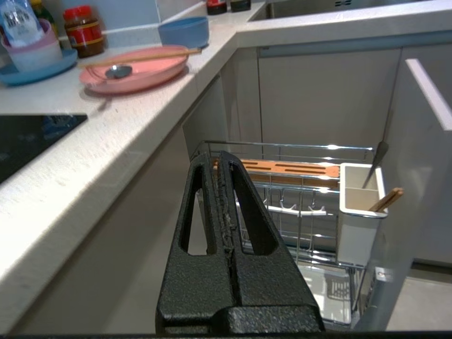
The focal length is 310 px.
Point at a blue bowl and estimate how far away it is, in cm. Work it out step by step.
Position in the image: (184, 32)
Edges: (159, 35), (209, 31)
Size in pixels = √((209 − 159)² + (35 − 31)²) = 50 px
Actual size ≈ 10.3 cm
Distance from the camera = focal length × actual size ÷ size in pixels = 310 × 10.3 ÷ 50 = 63.9 cm
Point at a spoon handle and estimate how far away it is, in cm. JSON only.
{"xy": [164, 55], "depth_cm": 52.8}
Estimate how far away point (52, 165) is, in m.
0.334
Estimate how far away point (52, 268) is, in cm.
26.0
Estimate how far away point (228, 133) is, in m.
0.846
